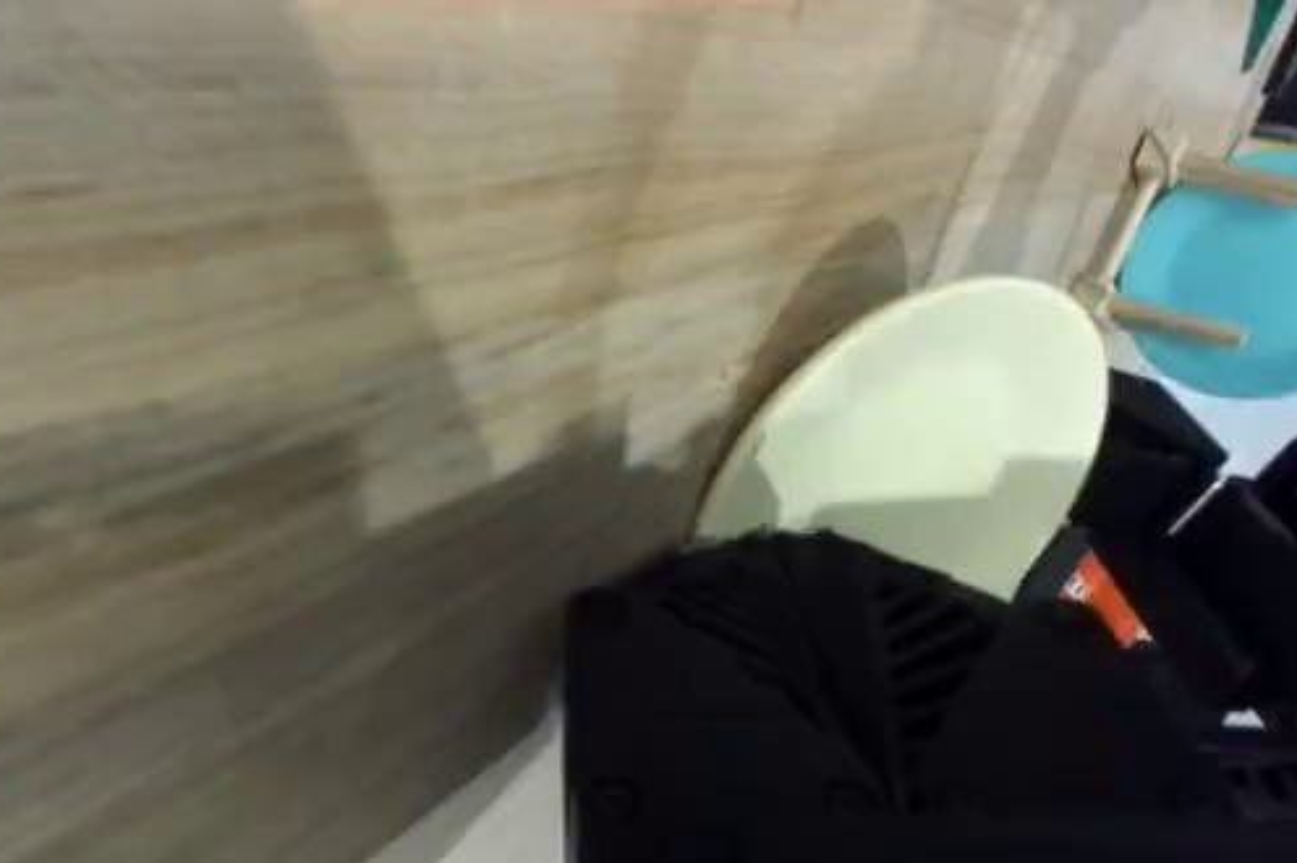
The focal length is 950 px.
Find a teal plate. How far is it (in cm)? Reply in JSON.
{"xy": [1272, 270], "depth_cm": 44.6}
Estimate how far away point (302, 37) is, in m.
0.082
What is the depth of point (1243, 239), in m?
0.449
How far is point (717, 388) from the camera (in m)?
0.182
